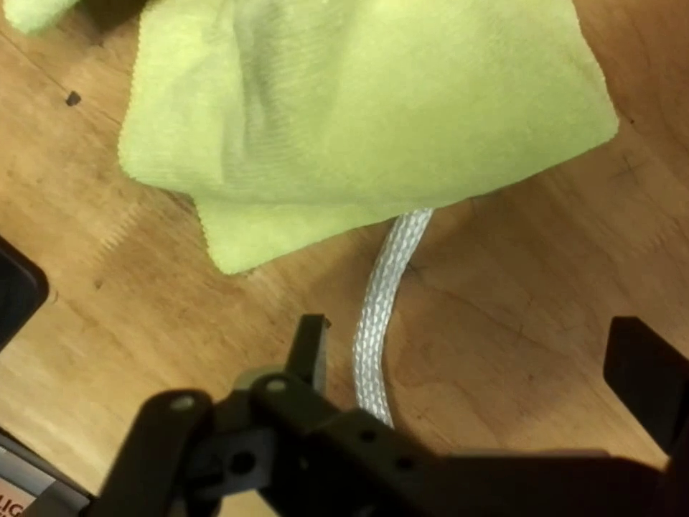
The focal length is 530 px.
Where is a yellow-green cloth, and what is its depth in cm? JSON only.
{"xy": [332, 113], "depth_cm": 14.6}
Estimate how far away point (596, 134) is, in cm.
14.4
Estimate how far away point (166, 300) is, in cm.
23.6
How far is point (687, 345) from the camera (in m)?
0.237
